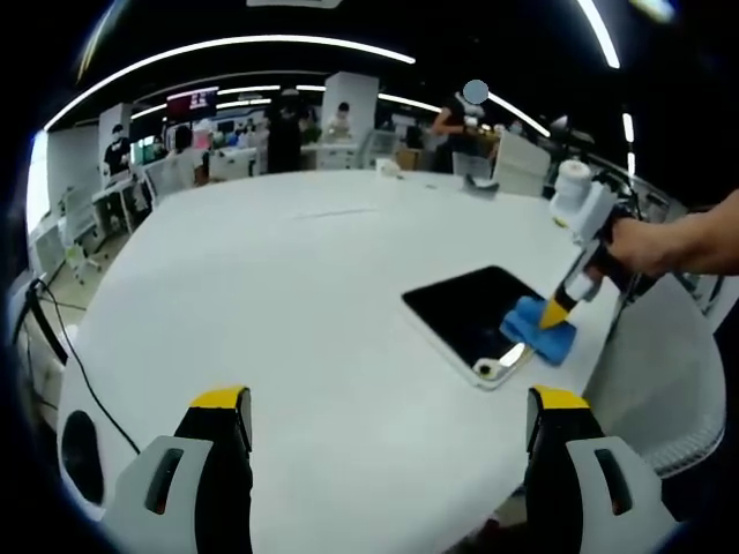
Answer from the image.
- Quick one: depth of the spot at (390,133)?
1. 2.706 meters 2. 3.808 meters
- 1
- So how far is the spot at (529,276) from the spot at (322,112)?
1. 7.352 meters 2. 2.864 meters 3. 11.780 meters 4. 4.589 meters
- 4
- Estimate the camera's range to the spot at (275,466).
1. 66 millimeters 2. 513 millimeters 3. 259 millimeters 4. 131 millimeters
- 4
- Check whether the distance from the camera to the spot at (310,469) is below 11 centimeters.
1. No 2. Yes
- 1
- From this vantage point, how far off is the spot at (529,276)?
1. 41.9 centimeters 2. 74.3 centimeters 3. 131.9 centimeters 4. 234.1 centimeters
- 1
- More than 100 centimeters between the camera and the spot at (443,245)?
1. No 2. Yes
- 1
